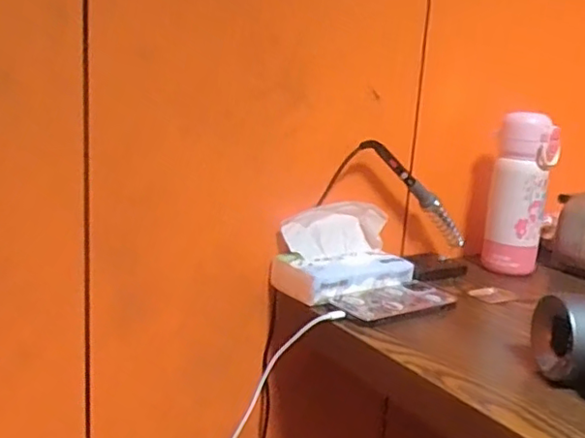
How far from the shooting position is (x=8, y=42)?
1.391 feet

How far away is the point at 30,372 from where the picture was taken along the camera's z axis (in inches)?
24.36

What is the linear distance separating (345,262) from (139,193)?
23.7 centimetres

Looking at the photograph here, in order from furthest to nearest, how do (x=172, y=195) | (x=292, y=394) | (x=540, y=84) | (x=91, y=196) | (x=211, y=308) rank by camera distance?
(x=540, y=84)
(x=292, y=394)
(x=211, y=308)
(x=172, y=195)
(x=91, y=196)

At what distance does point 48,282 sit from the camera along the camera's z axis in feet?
1.86

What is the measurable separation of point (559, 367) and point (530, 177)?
32.6cm

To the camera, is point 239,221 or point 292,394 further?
point 292,394

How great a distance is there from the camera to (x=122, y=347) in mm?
594

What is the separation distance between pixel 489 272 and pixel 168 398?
440 millimetres

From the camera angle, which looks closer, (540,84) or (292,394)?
(292,394)

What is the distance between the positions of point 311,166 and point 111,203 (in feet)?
0.76

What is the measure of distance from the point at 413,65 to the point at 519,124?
0.16m

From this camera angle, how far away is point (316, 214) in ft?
2.27

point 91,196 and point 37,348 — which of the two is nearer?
point 91,196

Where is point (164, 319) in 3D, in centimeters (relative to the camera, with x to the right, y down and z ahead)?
(-13.2, 10.3, 61.9)

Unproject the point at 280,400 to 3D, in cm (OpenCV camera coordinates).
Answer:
(-1.5, 22.2, 73.8)

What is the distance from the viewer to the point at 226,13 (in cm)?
56.8

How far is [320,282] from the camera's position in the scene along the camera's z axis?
24.96 inches

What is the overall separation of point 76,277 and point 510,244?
1.753 ft

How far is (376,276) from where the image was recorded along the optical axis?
68.2cm

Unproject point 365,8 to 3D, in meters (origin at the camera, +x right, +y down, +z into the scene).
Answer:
(0.081, -0.233, 0.668)

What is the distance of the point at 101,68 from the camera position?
1.654 ft

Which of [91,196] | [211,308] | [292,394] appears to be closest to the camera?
[91,196]
